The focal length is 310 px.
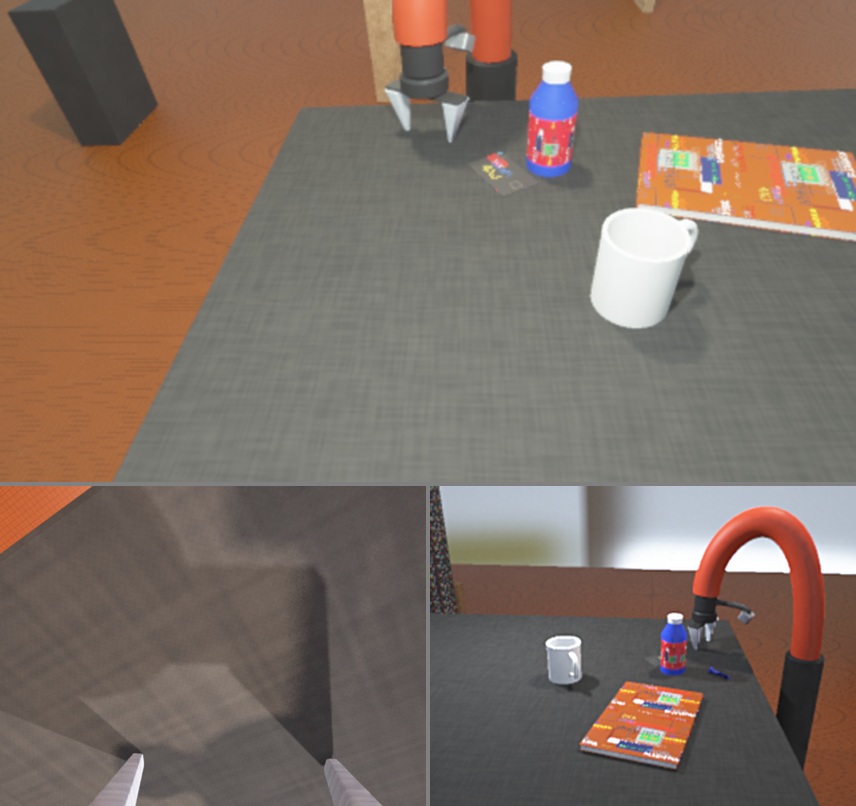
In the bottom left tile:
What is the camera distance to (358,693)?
0.106m

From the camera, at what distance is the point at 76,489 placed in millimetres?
731

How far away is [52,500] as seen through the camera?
2.434 ft

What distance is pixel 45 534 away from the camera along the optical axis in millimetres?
80

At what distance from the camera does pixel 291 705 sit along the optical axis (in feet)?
0.356

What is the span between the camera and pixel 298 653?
0.322ft

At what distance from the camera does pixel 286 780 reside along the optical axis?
129 mm

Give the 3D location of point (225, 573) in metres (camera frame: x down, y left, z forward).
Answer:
(-0.020, -0.004, 0.085)

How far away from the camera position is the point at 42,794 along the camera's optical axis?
13.3 cm

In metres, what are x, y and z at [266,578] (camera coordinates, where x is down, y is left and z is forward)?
(-0.019, -0.015, 0.086)

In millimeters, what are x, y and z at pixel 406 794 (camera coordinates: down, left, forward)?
(64, -84, 133)

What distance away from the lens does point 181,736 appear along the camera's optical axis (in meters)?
0.116
